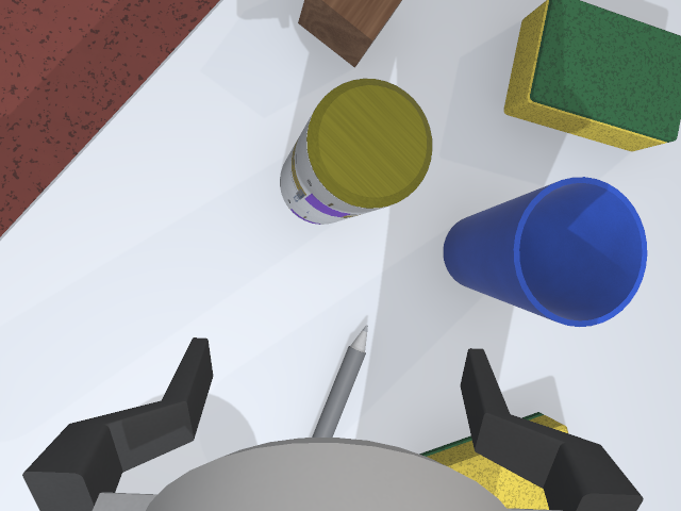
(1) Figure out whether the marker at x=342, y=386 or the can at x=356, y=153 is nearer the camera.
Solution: the can
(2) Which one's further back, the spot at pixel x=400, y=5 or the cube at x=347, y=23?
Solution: the spot at pixel x=400, y=5
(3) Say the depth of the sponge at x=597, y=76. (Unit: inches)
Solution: 13.4 inches
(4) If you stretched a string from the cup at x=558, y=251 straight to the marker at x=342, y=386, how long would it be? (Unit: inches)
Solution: 6.2 inches
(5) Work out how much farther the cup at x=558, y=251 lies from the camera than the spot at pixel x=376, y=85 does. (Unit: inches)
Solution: 4.2 inches
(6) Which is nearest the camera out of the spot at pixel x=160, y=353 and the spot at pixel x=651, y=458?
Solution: the spot at pixel x=160, y=353
